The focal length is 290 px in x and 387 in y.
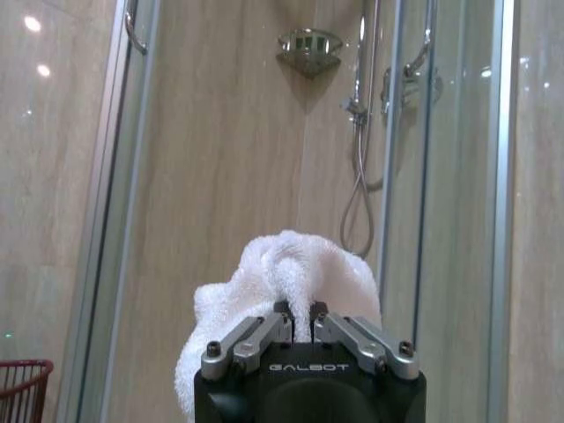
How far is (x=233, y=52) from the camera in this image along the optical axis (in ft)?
4.021

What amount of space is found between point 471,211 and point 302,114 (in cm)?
85.8

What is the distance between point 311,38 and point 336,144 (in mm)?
395

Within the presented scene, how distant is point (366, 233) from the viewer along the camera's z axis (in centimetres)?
106.4

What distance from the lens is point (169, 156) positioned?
1064mm

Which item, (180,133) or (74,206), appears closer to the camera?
(74,206)

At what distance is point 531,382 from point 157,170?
1.179 meters

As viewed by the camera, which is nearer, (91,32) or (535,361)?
(535,361)

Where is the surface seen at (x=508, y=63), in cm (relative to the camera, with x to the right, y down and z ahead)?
(57.7, -30.7, 76.3)

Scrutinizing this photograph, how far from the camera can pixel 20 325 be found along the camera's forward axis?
81.9 centimetres

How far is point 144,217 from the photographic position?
100.9cm

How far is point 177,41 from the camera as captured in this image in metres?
1.087

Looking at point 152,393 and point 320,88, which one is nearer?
point 152,393

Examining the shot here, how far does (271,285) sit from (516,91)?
0.861 m

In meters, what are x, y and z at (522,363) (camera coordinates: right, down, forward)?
(0.550, 0.259, 0.687)

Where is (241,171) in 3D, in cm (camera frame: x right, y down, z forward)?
(-20.7, -15.2, 124.1)

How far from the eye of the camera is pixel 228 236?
3.946ft

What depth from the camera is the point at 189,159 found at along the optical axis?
3.631 feet

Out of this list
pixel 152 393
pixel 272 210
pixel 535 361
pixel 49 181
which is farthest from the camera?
pixel 272 210

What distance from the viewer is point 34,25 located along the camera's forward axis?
0.845 metres

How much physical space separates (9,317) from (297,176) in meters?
1.093

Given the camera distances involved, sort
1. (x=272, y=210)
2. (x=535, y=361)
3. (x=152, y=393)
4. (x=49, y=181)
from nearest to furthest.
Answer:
(x=535, y=361), (x=49, y=181), (x=152, y=393), (x=272, y=210)

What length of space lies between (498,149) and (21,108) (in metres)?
1.343
